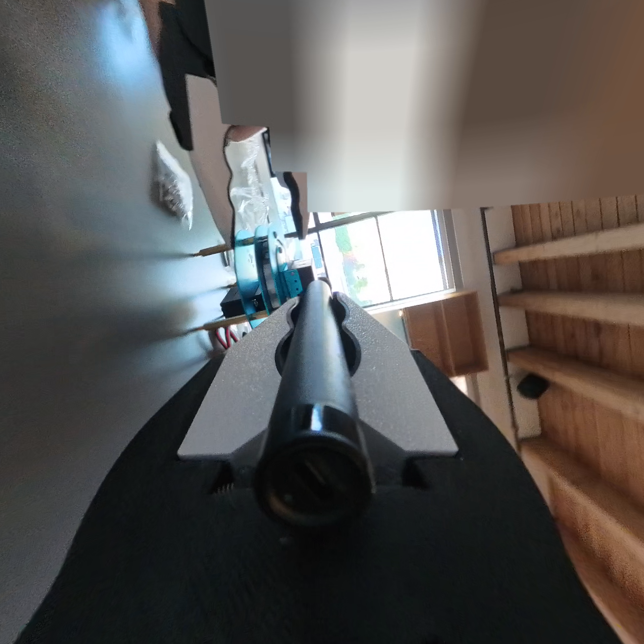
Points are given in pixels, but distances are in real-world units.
The straight-line distance between the spot at pixel column 566, row 215 and the spot at pixel column 59, row 196 is 3437 millimetres.
Comparing the spot at pixel column 360, row 254 and the spot at pixel column 243, row 629, the smaller distance from the camera belongs to the spot at pixel column 243, row 629.
Looking through the camera, the spot at pixel column 484, row 427 is about 69 millimetres away.
Taking the spot at pixel column 43, row 207 as the reference, the spot at pixel column 555, row 400 is farther away by 2994 millimetres.
The actual distance between the spot at pixel column 243, row 629 and the spot at pixel column 484, row 427 is close to 64 millimetres.
